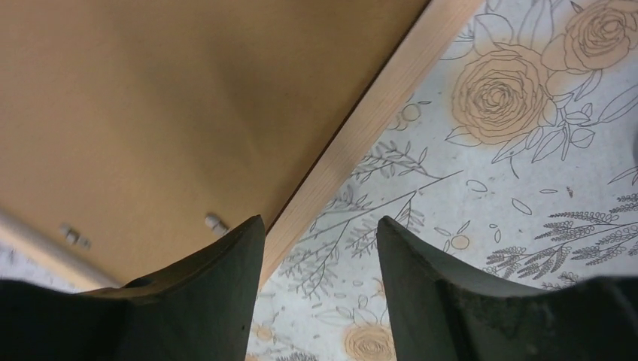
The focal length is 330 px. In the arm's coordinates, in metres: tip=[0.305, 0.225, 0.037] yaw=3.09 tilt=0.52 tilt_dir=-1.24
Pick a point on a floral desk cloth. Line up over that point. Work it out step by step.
Floral desk cloth: at (497, 168)
Going straight down, the gripper lands at: (331, 198)
Error right in the image ≈ 0.080 m
Error up in the image ≈ 0.021 m
Image right, in the arm's axes = (cos(yaw), sin(yaw)) = (cos(3.09), sin(3.09)) = (-0.999, 0.052)
Image up, in the arm's axes = (-sin(yaw), cos(yaw)) = (-0.052, -0.999)
Move = error right * image right + error up * image up = 0.080 * (-0.999, 0.052) + 0.021 * (-0.052, -0.999) = (-0.081, -0.017) m
New position = tip + move = (0.305, 0.225) + (-0.081, -0.017) = (0.224, 0.208) m
Distance to move = sqrt((-0.081)^2 + (-0.017)^2) = 0.083 m
Lined up to begin with (within 0.02 m)? 0.083 >= 0.02, so no
